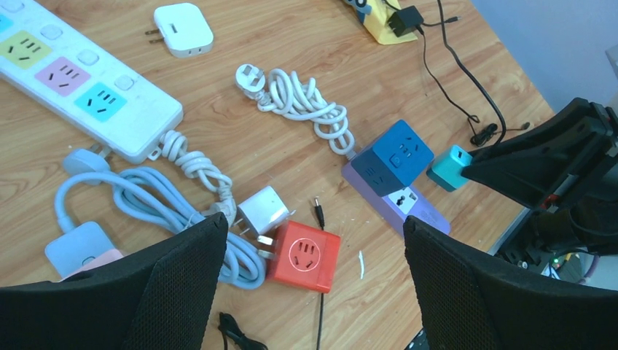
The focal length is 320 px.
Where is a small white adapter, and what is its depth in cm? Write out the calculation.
Location: (183, 27)
Edge pixels: (163, 40), (204, 18)
Apparent size = sqrt((204 - 163)^2 + (40 - 18)^2) = 47 px
Actual size ≈ 5.8 cm
Depth = focal length * actual size / apparent size = 320 * 5.8 / 47 = 39.5 cm
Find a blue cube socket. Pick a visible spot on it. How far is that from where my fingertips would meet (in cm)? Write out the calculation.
Where the fingertips would meet: at (313, 217), depth ≈ 14.9 cm
Blue cube socket: at (391, 162), depth ≈ 33.9 cm
Ahead = object depth - fingertip depth = 33.9 - 14.9 = 19.0 cm
Right of the fingertips ≈ 8.4 cm
Down from the fingertips ≈ -3.6 cm
Total distance = sqrt(ahead^2 + right^2 + down^2) = sqrt(19.0^2 + 8.4^2 + (-3.6)^2) = 21.1 cm
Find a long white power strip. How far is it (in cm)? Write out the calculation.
Location: (57, 65)
Edge pixels: (54, 112), (99, 47)
Apparent size = sqrt((99 - 54)^2 + (112 - 47)^2) = 79 px
Actual size ≈ 8.1 cm
Depth = focal length * actual size / apparent size = 320 * 8.1 / 79 = 32.8 cm
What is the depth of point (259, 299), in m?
0.34
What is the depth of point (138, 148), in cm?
31.1
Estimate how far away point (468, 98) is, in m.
0.55
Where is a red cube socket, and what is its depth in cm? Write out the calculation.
Location: (301, 266)
Edge pixels: (275, 249), (335, 263)
Apparent size = sqrt((335 - 275)^2 + (263 - 249)^2) = 62 px
Actual size ≈ 6.2 cm
Depth = focal length * actual size / apparent size = 320 * 6.2 / 62 = 32.0 cm
